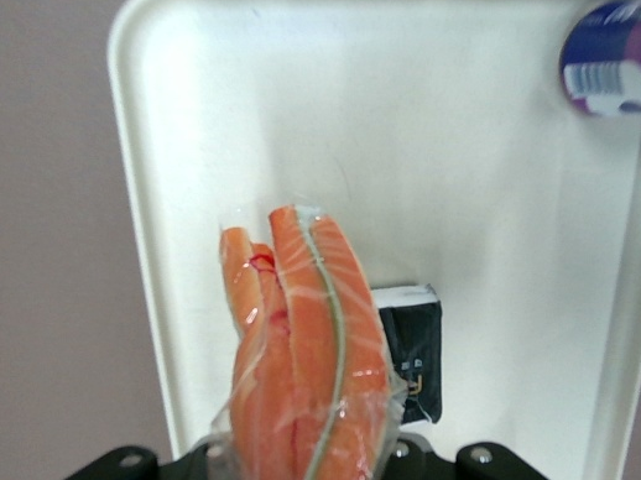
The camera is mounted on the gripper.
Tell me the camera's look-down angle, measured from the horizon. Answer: 72°
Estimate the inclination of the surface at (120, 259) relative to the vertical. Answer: 90°
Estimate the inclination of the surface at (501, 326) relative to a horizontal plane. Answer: 1°
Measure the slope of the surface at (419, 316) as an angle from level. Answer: 11°
